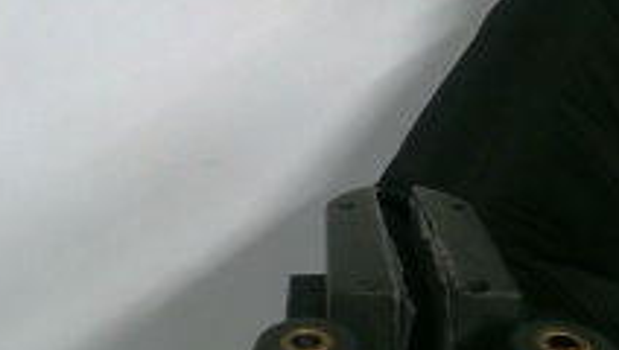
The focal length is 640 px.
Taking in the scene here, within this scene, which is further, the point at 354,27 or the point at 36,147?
the point at 354,27

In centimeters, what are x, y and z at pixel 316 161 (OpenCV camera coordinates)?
(0.2, -0.4, 18.7)

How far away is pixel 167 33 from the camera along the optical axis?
0.204m

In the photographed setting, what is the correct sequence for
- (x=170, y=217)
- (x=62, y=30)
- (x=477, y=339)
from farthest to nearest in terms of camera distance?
1. (x=62, y=30)
2. (x=170, y=217)
3. (x=477, y=339)

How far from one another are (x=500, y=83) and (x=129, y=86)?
10.6cm

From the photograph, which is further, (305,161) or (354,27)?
(354,27)

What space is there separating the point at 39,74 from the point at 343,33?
9.7 cm

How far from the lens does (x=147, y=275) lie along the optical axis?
155 mm

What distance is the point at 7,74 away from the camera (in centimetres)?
18.1

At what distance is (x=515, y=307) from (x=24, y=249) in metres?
0.120

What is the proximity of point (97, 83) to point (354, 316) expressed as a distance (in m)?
0.134

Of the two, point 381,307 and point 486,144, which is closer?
point 381,307

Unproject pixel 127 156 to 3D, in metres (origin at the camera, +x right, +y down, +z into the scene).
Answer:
(-0.049, -0.005, 0.175)

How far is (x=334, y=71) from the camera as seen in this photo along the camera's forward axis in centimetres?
20.9

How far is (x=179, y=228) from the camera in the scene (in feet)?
0.541

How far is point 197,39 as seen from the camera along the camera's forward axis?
20.5 cm

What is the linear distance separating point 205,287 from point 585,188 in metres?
0.113

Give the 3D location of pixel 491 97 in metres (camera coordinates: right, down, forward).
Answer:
(0.050, -0.021, 0.172)

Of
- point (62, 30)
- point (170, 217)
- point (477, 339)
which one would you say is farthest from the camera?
point (62, 30)

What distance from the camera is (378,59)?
21.6cm

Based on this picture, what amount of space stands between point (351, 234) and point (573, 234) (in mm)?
105

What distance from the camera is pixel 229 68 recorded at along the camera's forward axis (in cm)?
20.1

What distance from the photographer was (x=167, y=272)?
15.7cm
